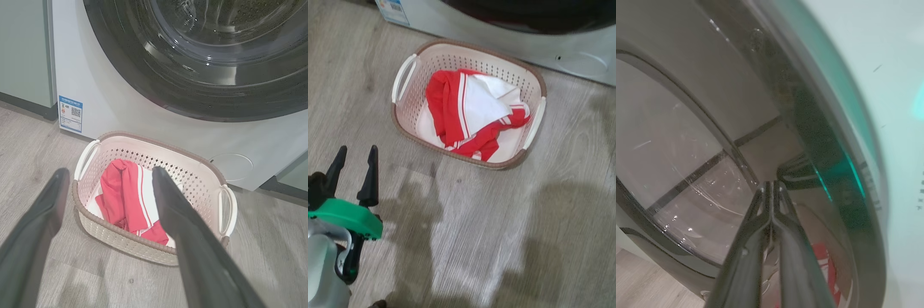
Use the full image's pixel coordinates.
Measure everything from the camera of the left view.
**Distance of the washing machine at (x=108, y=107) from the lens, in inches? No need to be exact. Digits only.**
21

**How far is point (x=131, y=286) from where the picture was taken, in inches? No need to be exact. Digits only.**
17

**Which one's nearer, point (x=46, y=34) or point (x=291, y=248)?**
point (x=46, y=34)

